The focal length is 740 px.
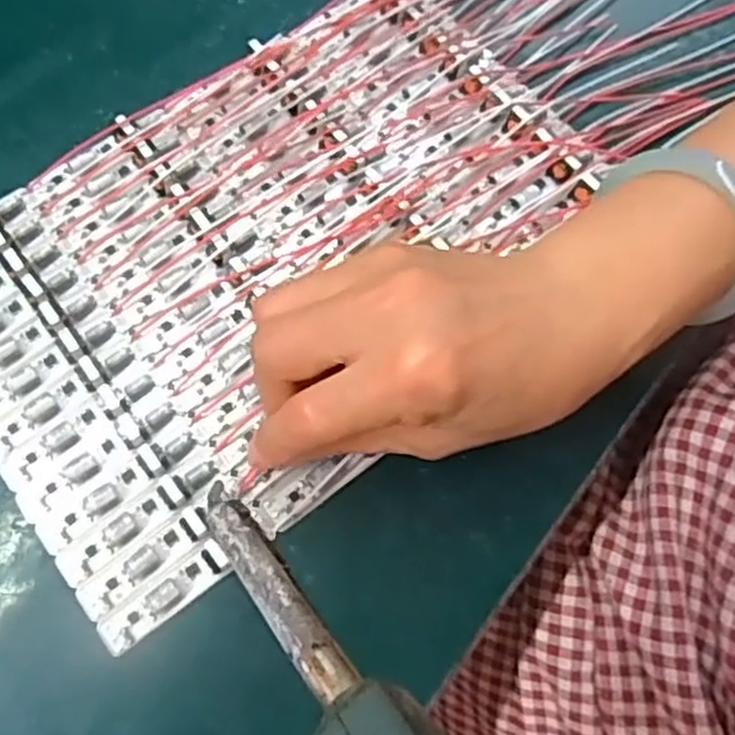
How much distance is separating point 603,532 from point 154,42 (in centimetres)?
33.0

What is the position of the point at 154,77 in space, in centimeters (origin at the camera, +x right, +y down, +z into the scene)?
(-10.5, -14.2, 34.8)

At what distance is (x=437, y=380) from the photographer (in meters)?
0.222

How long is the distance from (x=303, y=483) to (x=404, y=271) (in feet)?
0.344

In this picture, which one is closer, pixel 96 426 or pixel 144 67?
pixel 96 426

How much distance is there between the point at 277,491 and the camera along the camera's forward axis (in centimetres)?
29.5

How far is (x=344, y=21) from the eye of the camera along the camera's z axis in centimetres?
36.0

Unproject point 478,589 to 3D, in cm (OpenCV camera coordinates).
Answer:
(4.1, 8.5, 29.8)

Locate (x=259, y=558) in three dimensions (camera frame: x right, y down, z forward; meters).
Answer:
(-0.035, 0.060, 0.233)

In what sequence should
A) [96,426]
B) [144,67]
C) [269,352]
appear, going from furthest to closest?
1. [144,67]
2. [96,426]
3. [269,352]

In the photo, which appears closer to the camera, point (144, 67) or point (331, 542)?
point (331, 542)

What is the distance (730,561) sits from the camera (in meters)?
0.349

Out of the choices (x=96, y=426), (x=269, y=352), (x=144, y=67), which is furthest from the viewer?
(x=144, y=67)

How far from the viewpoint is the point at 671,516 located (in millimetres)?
372

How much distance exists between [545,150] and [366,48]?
0.100m

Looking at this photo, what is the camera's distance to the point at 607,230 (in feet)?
0.930

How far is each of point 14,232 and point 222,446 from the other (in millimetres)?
133

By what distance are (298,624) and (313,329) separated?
8.9 cm

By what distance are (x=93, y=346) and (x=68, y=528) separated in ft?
0.246

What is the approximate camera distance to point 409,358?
222 mm

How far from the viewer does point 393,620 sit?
0.290m

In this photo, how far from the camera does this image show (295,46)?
34.7 cm
